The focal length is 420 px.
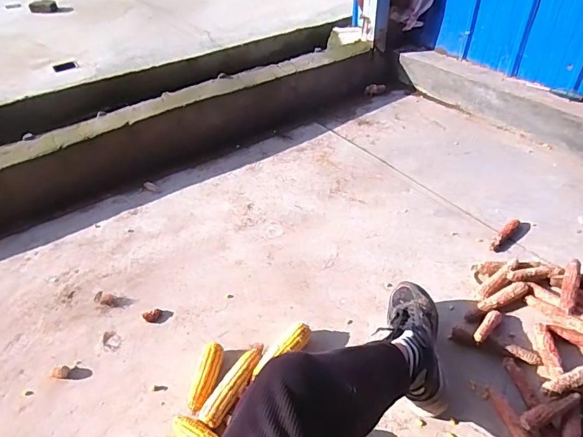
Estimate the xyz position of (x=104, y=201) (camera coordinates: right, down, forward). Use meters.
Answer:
(-0.600, -0.053, 1.337)

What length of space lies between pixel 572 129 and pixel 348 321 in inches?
41.20

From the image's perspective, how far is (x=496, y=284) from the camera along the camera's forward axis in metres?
0.993

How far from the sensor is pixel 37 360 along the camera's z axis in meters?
0.911

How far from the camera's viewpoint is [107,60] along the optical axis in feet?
6.444

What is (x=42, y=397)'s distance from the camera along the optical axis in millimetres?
841

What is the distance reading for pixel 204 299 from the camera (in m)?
1.024

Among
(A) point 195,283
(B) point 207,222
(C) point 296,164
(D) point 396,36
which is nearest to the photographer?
(A) point 195,283

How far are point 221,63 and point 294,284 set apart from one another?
1412 millimetres

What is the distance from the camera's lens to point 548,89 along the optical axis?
1483 millimetres

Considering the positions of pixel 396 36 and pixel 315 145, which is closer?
pixel 315 145

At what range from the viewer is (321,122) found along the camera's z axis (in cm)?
169.7

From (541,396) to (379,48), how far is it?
1.530 m

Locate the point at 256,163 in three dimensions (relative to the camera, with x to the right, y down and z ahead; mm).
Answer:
(-124, -198, 1487)

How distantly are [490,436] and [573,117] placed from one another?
1.106 meters

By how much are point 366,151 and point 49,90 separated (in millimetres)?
1360

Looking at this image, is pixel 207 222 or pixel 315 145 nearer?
pixel 207 222

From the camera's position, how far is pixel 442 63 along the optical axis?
1.747 meters

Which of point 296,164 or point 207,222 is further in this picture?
point 296,164

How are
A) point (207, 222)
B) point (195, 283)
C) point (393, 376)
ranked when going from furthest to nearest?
point (207, 222), point (195, 283), point (393, 376)

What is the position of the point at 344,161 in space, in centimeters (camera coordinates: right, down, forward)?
(18.4, -19.8, 145.8)

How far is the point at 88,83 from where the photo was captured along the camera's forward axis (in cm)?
186.8

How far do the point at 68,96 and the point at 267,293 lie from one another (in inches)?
54.53
